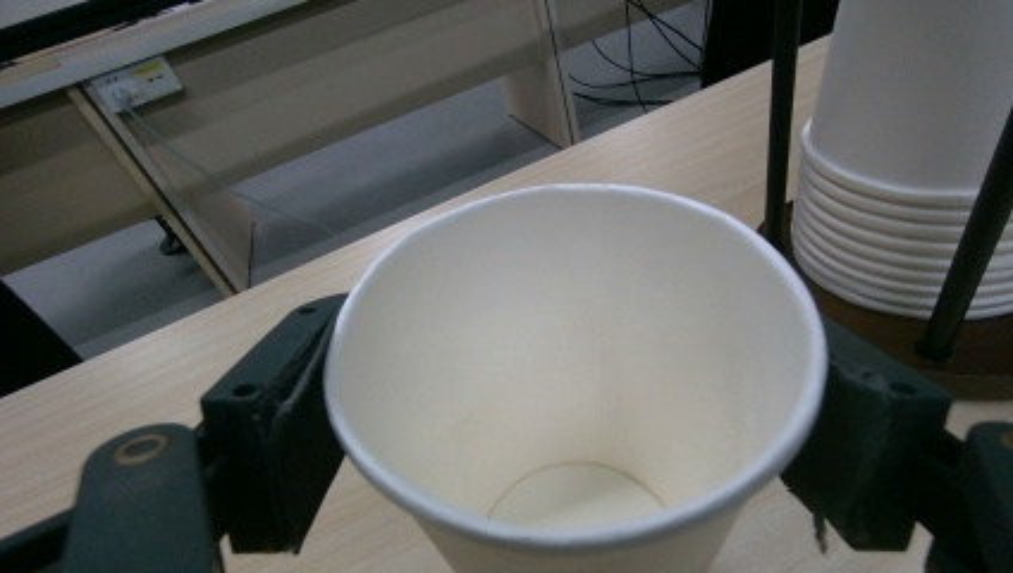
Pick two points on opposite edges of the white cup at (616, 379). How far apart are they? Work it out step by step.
Actual size: about 6.5 cm
Edges: (326, 379), (823, 379)
Apparent size = 823 - 326 = 497 px
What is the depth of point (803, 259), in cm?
17.9
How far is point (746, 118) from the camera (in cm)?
31.1
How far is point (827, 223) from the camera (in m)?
0.162
